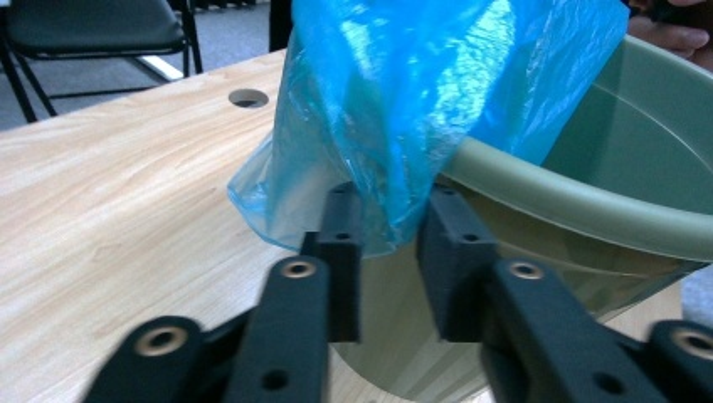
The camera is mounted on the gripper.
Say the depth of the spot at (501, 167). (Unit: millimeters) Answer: 90 millimeters
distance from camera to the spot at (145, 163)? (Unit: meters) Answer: 0.348 meters
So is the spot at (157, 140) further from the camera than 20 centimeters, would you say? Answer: yes
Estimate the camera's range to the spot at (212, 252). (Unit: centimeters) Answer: 29.0 centimeters
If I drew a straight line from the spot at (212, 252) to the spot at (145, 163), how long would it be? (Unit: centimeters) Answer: 13.1 centimeters
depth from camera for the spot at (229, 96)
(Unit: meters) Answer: 0.462 meters
